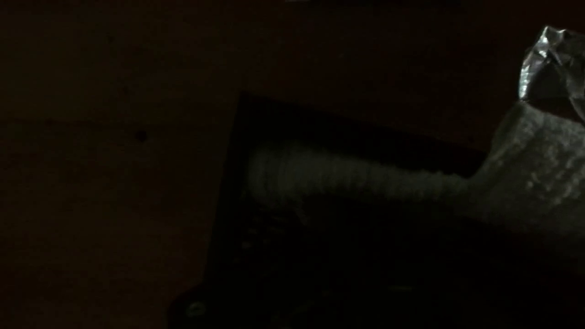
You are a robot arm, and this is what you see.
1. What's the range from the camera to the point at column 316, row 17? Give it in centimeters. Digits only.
22.4
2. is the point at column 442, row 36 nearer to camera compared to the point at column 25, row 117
Yep.
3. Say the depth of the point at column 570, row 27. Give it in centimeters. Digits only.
21.5
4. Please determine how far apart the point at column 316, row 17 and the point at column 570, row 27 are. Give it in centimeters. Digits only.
16.3
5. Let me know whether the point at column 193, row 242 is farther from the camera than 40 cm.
Nope.
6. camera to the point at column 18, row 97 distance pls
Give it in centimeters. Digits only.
25.2
